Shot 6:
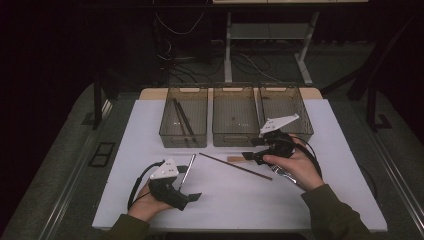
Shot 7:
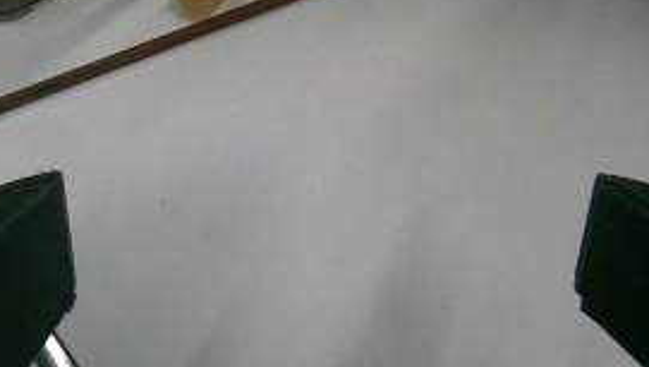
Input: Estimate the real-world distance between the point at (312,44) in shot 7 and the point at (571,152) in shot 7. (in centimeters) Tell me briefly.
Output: About 10.8 centimetres apart.
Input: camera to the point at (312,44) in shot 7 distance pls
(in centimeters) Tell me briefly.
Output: Close to 21.5 centimetres.
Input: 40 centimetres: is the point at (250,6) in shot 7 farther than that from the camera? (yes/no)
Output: No
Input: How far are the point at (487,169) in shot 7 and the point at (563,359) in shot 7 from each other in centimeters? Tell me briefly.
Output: 6.6 centimetres or so.
